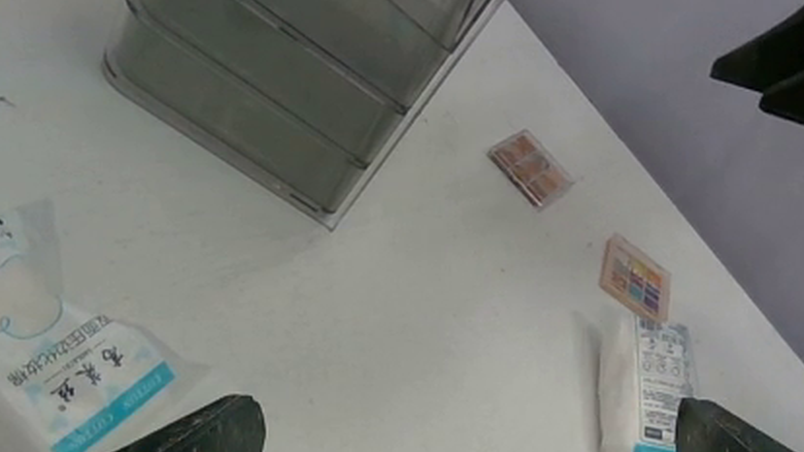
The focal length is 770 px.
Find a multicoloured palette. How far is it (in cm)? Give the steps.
Pixel: (634, 278)
Edge pixels: (604, 256), (666, 303)
Size in the image = sqrt((666 - 604)**2 + (303 - 256)**2) = 78 px
Real size ~ 7.6 cm
Depth = focal length * real size / size in the image = 770 * 7.6 / 78 = 75.0 cm
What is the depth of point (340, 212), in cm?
52.3
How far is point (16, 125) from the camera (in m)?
0.423
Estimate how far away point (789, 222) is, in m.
0.851
